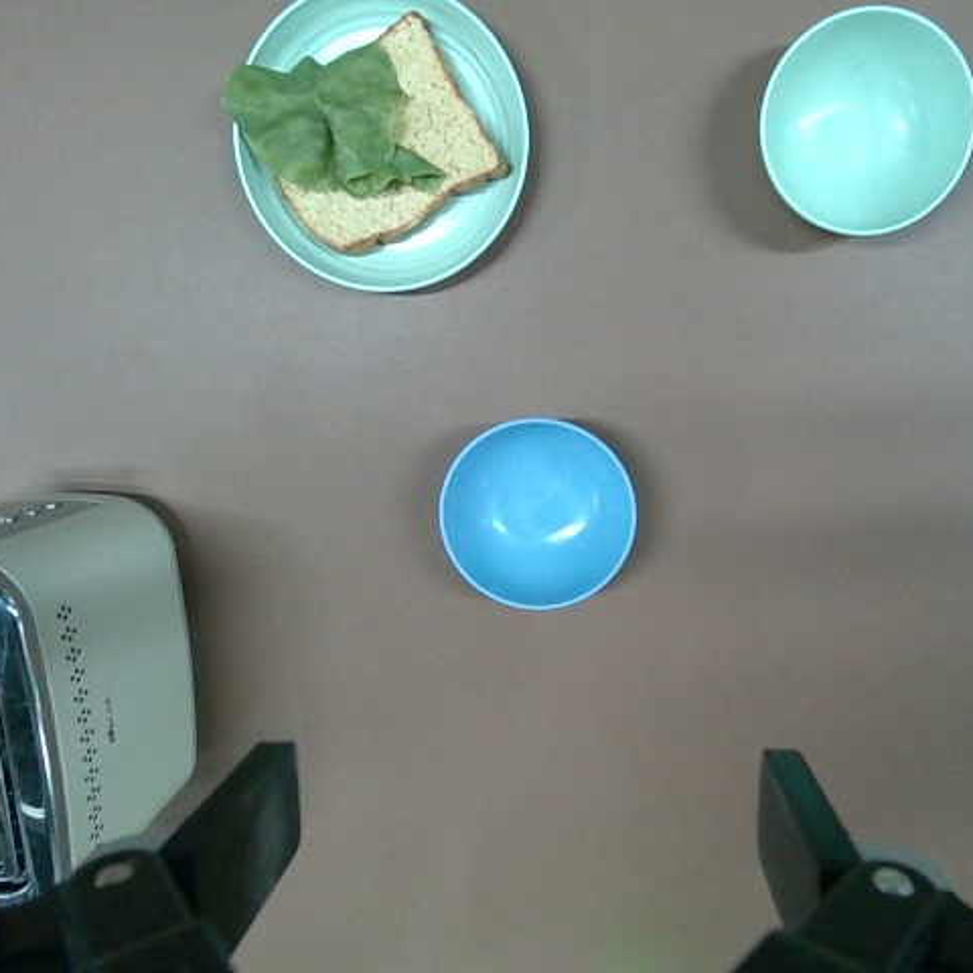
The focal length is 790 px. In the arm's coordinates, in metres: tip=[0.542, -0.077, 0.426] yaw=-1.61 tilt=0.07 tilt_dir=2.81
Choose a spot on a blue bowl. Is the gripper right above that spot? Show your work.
Blue bowl: at (536, 501)
Going straight down, the gripper lands at: (578, 492)
Gap right in the image ≈ -0.032 m
Gap up in the image ≈ -0.007 m
Image right, in the arm's axes = (cos(yaw), sin(yaw)) = (cos(-1.61), sin(-1.61)) = (-0.039, -0.999)
Image up, in the arm's axes = (-sin(yaw), cos(yaw)) = (0.999, -0.039)
Move = gap right × image right + gap up × image up = -0.032 × (-0.039, -0.999) + (-0.007) × (0.999, -0.039) = (-0.006, 0.032) m
Target = tip + move = (0.542, -0.077) + (-0.006, 0.032) = (0.536, -0.045) m
Distance to move = √((-0.006)² + 0.032²) = 0.033 m
Lined up (within 0.02 m)? 0.033 ≥ 0.02, so no
